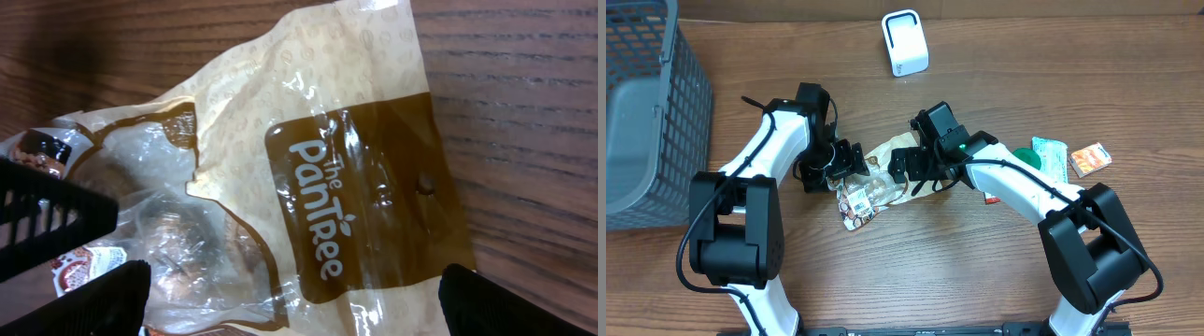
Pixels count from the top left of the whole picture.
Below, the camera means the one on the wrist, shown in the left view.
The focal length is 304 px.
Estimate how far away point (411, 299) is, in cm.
12.1
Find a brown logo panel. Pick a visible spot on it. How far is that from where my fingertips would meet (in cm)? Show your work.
Where the fingertips would meet: at (295, 278), depth ≈ 9.5 cm
Brown logo panel: at (374, 197), depth ≈ 12.2 cm
Forward = object depth - fingertip depth = 12.2 - 9.5 = 2.7 cm
Right of the fingertips ≈ 3.2 cm
Down from the fingertips ≈ -2.3 cm
Distance = √(forward² + right² + down²) = √(2.7² + 3.2² + (-2.3)²) = 4.8 cm
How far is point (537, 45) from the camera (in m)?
0.101
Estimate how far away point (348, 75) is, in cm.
12.3
